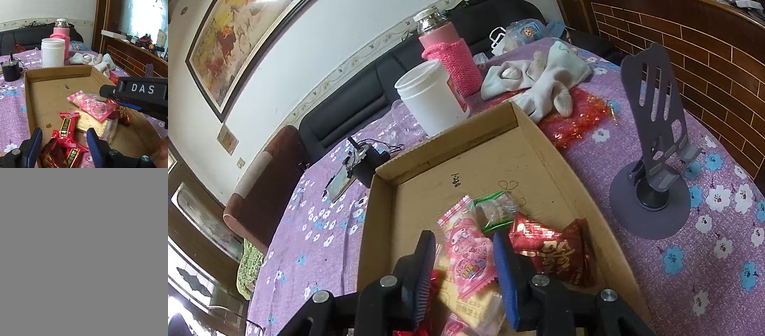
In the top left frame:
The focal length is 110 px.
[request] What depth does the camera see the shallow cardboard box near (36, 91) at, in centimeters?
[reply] From where the picture was taken, the shallow cardboard box near (36, 91) is about 26.0 centimeters away.
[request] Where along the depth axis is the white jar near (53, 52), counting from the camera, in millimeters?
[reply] The camera is separated from the white jar near (53, 52) by 353 millimeters.
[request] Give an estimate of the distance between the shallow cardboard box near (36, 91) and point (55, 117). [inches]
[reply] As the crow flies, the shallow cardboard box near (36, 91) to point (55, 117) is 3.8 inches.
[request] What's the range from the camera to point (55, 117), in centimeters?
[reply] In camera coordinates, point (55, 117) has a depth of 20.3 centimeters.
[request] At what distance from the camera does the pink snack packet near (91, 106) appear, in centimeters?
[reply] The estimated depth of the pink snack packet near (91, 106) from the camera is 20.0 centimeters.
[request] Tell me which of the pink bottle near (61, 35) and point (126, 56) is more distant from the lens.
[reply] Looking at the pink bottle near (61, 35) and point (126, 56), the one further back is point (126, 56).
